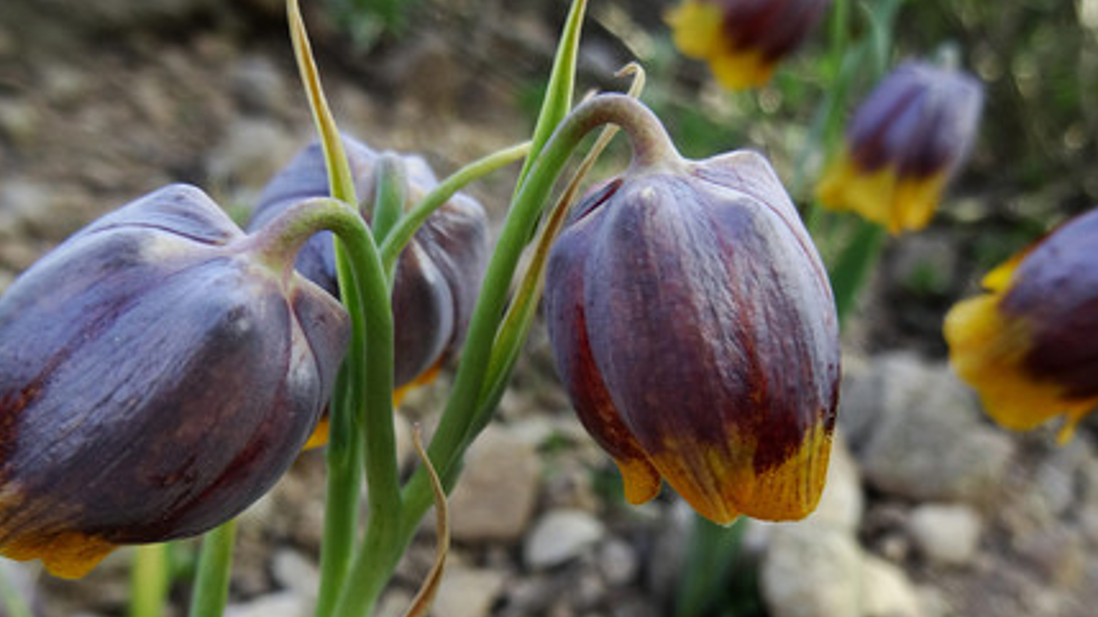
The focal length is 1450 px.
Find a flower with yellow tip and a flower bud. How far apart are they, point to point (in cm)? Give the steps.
Flower with yellow tip: at (700, 334), depth ≈ 10.4 cm
Flower bud: at (139, 387), depth ≈ 10.3 cm
Gap in the image plane ≈ 4.0 cm
Depth gap = 10.4 - 10.3 = 0.1 cm
Total distance = √(gap in the image plane² + depth gap²) = √(4.0² + 0.1²) = 4.0 cm
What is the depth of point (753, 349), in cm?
10.4
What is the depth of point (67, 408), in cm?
10.3
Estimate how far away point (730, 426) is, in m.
0.105
